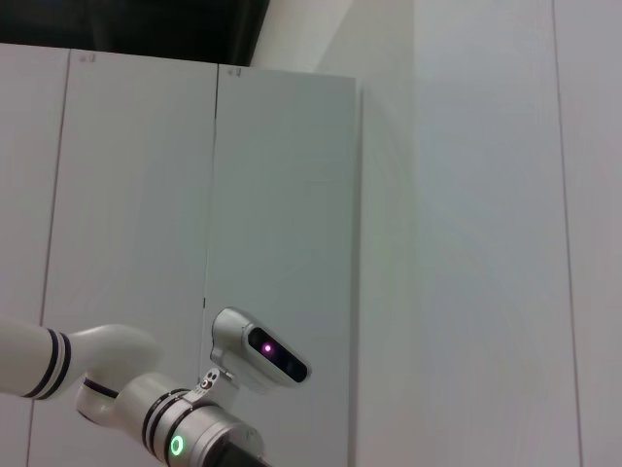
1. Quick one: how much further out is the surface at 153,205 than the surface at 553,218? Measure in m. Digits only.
0.71
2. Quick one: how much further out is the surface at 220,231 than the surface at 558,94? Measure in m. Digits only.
0.73
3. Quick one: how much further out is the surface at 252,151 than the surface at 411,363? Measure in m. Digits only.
0.39
